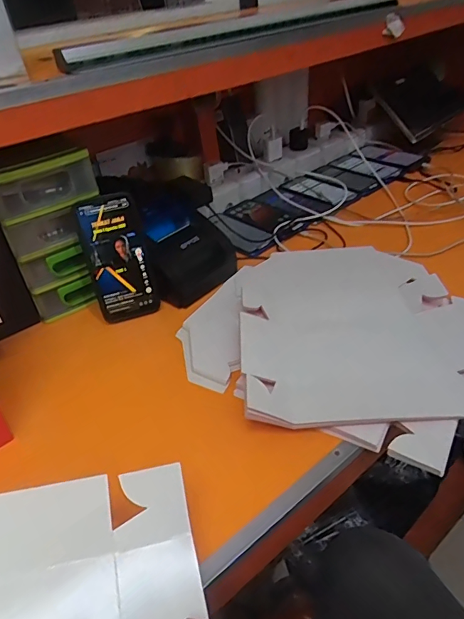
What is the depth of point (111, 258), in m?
0.609
